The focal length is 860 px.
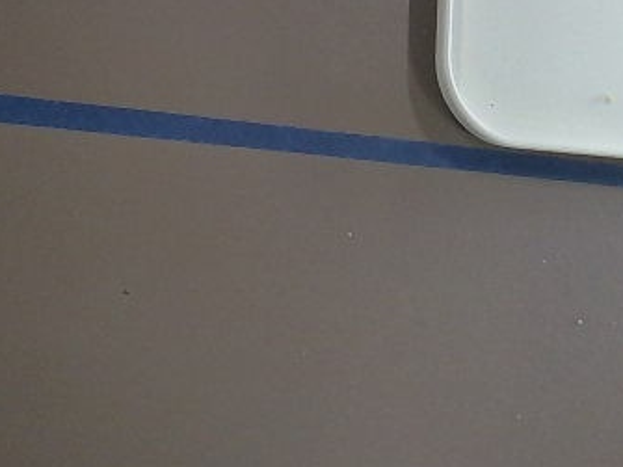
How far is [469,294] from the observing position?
356 millimetres

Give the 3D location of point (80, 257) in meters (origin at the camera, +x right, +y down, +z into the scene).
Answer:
(-0.080, 0.008, 0.296)

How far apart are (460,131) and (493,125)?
0.044 ft

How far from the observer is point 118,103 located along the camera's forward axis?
301 mm

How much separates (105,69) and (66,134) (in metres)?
0.027

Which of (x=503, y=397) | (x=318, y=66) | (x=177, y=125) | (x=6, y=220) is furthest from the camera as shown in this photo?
(x=503, y=397)

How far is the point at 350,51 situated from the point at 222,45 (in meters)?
0.052

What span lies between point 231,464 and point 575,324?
158 mm

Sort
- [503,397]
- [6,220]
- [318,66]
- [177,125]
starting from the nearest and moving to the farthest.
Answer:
1. [6,220]
2. [177,125]
3. [318,66]
4. [503,397]

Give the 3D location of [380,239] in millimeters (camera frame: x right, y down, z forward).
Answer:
(27, 2, 340)

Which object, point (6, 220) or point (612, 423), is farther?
point (612, 423)

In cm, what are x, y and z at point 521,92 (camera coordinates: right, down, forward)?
(8.7, -5.9, 36.3)

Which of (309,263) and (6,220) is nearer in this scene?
(6,220)

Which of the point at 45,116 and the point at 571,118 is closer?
the point at 45,116

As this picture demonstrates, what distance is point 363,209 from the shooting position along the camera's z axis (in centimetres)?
33.7

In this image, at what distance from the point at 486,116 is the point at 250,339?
131mm

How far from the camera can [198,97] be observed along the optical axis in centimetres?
31.2

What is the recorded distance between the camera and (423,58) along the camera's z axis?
13.68 inches

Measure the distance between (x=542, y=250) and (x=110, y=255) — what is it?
18.0 centimetres

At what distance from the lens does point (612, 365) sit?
1.255 ft

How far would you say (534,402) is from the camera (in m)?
0.367

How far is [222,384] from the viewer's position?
0.316 m

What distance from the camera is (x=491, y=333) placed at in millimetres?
360
